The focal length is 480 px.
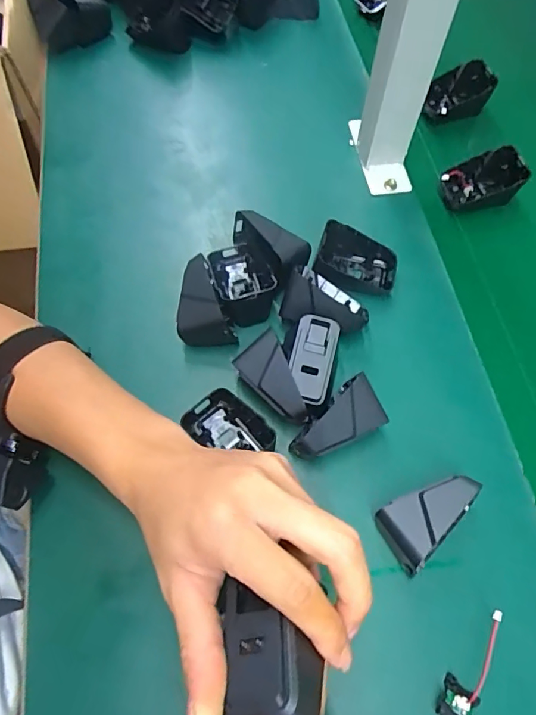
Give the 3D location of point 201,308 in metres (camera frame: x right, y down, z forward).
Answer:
(-0.051, -0.037, 0.362)

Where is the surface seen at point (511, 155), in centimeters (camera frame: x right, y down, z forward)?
(23.0, -19.1, 45.0)

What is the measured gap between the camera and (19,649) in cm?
38.7

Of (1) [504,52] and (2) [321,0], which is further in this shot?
(1) [504,52]

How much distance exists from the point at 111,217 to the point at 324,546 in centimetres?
35.4

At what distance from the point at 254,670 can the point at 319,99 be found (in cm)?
52.4

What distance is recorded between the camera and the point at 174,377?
384 mm

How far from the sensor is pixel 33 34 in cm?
49.7

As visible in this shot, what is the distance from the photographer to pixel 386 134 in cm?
46.9

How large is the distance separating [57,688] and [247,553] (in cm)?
17.3

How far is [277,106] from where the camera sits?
518 mm

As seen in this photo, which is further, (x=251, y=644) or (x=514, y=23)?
(x=514, y=23)

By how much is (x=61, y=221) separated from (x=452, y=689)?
0.46m

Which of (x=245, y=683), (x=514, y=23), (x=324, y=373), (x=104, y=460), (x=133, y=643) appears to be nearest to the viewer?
(x=245, y=683)

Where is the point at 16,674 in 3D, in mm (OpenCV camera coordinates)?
(-200, 252, 378)

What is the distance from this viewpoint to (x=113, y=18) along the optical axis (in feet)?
1.74

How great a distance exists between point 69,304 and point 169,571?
264 mm

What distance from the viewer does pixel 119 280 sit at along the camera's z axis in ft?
1.37

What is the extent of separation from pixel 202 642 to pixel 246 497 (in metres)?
0.06

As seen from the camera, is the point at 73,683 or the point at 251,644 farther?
the point at 73,683

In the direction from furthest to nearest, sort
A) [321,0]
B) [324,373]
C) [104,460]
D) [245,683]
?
[321,0]
[324,373]
[104,460]
[245,683]

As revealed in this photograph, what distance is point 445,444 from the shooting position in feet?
1.18

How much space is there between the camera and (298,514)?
0.21m
